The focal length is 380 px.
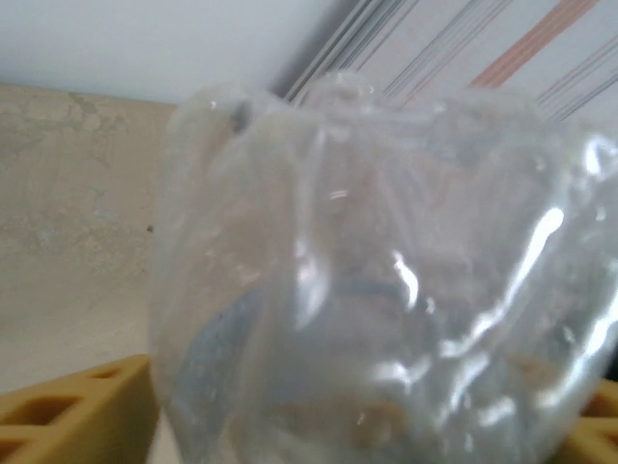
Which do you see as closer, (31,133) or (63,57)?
(31,133)

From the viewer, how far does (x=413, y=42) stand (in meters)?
0.67

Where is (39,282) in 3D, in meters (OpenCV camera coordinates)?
(-0.287, 0.057, 0.402)

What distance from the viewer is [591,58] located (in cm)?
52.5

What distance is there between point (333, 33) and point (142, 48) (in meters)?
0.37

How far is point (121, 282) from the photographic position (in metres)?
0.46

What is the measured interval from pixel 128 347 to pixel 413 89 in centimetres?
61.3

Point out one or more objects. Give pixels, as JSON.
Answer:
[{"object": "bottle", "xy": [386, 291]}]

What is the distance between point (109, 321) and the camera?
1.397 ft

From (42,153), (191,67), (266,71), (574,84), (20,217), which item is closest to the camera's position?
(20,217)

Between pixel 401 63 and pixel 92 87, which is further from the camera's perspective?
pixel 401 63

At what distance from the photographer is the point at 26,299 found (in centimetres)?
38.6

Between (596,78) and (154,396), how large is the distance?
2.213 ft

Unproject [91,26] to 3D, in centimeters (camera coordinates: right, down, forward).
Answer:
(-30.3, -28.7, 52.7)

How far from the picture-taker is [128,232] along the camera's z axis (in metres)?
0.51

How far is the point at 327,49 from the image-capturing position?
0.76 m

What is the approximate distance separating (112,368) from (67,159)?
52.9cm

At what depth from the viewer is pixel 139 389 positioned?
0.261 feet
